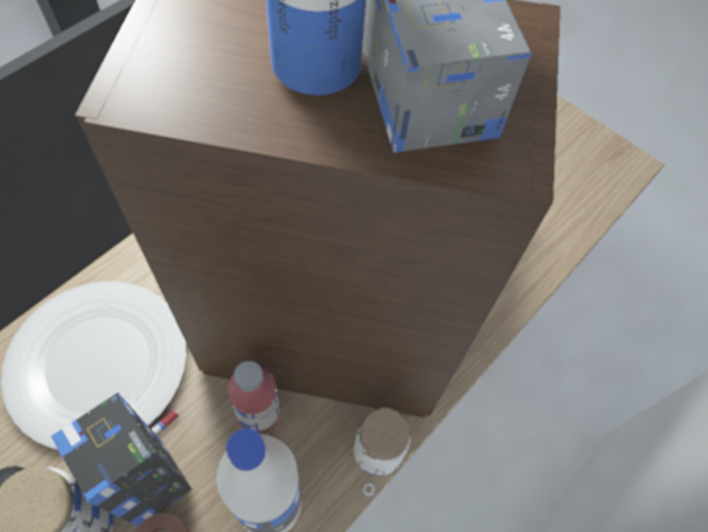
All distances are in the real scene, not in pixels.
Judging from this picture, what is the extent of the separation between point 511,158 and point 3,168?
2.666 feet

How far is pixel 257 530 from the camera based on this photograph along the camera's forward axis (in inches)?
26.71

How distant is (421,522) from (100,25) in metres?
1.365

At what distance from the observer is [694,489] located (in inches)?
35.73

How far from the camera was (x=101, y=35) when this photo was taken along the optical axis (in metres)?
0.915

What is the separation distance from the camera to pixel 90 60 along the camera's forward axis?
0.927 metres

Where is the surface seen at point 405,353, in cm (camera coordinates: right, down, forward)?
(5.3, 8.8, 64.8)

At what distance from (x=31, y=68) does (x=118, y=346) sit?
0.395 m

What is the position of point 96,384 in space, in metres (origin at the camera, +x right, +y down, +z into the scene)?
(-0.332, 0.152, 0.826)

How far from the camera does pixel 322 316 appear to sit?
1.993 ft

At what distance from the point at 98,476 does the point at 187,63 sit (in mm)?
383

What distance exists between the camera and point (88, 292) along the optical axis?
0.877 metres

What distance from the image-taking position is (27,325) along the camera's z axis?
0.849 metres

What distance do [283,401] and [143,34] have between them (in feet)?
1.693

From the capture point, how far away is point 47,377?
82.7cm

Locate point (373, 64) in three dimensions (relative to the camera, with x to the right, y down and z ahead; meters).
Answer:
(0.013, -0.134, 0.423)

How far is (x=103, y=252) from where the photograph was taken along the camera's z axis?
1248mm
